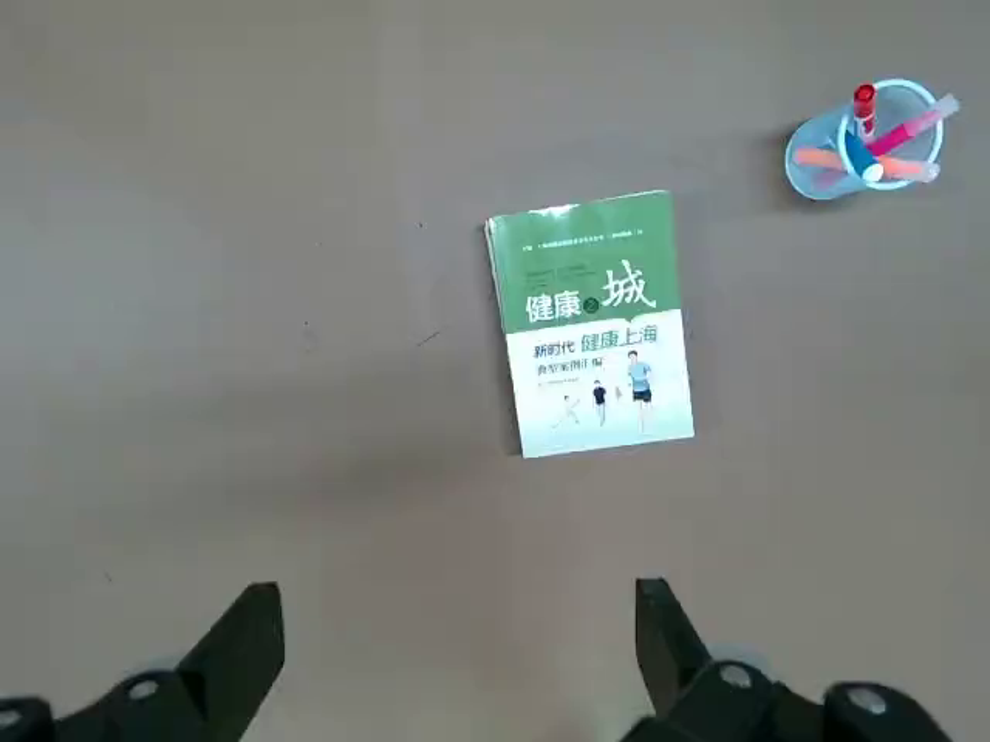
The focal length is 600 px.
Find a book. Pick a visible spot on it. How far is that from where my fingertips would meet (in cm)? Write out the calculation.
Where the fingertips would meet: at (464, 583), depth ≈ 15.6 cm
Book: at (585, 271), depth ≈ 57.4 cm
Ahead = object depth − fingertip depth = 57.4 − 15.6 = 41.8 cm
Right of the fingertips ≈ 9.3 cm
Down from the fingertips ≈ -15.3 cm
Straight-line distance = √(ahead² + right² + down²) = √(41.8² + 9.3² + (-15.3)²) = 45.5 cm
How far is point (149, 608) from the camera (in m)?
0.666
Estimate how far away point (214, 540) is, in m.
0.655
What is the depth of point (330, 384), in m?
0.630
